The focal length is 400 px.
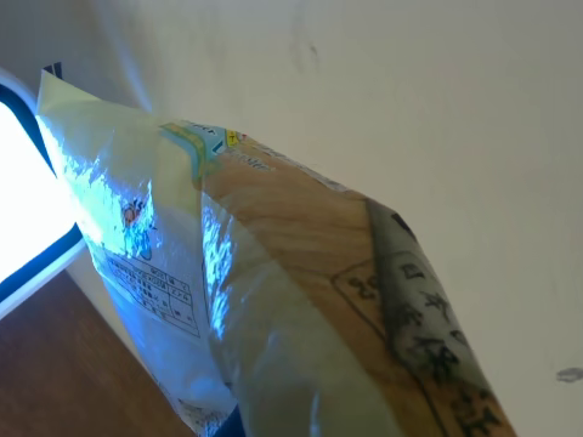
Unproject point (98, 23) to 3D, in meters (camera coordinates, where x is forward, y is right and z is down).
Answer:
(0.179, -0.087, -0.088)

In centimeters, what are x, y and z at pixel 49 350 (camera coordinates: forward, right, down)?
(26.1, -15.8, 8.6)

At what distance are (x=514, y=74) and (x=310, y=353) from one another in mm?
161

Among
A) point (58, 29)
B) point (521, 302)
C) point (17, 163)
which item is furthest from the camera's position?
point (521, 302)

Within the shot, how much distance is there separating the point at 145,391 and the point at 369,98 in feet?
1.01

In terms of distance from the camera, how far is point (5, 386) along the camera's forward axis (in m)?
0.23

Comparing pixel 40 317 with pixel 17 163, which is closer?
pixel 17 163

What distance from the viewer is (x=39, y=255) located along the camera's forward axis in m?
0.17

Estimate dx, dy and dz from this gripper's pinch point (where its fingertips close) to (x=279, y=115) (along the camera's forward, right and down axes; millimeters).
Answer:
(97, -8, -84)

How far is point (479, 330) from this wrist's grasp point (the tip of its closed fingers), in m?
0.21

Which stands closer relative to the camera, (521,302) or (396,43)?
(396,43)

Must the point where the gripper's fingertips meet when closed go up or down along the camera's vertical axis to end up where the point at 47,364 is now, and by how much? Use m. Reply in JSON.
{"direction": "down", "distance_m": 0.061}

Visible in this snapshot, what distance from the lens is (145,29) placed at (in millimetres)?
178

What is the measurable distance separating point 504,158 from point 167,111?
16.9 centimetres

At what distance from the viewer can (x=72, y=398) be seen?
0.898 feet

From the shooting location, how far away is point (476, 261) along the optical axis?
0.23 m

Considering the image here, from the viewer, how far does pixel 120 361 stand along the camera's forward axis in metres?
0.32

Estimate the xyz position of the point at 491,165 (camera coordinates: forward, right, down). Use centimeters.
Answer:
(19.0, 9.9, -2.6)

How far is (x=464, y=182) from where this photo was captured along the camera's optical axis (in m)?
0.20

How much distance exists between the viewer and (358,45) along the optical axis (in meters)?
0.17

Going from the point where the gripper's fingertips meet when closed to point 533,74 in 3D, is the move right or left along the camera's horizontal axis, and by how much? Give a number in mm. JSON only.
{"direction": "right", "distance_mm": 101}

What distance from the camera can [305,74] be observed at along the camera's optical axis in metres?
0.18

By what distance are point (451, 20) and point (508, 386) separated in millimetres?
264

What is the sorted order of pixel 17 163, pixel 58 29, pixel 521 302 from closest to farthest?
pixel 17 163, pixel 58 29, pixel 521 302

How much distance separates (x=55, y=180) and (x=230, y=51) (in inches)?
3.75

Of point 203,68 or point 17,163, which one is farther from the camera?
point 203,68
